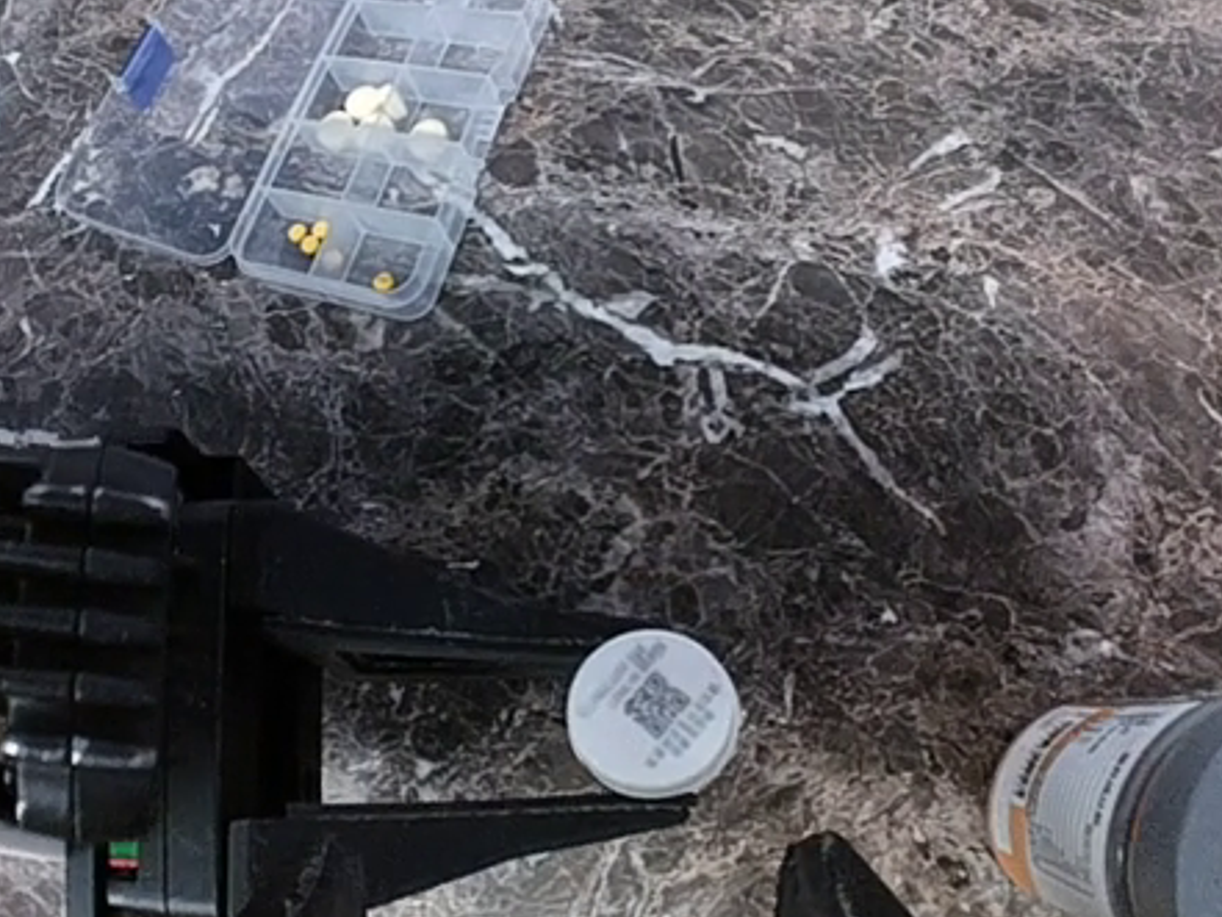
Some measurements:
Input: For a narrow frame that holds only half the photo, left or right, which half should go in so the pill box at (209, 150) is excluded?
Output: right
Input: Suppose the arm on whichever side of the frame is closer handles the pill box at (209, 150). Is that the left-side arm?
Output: yes
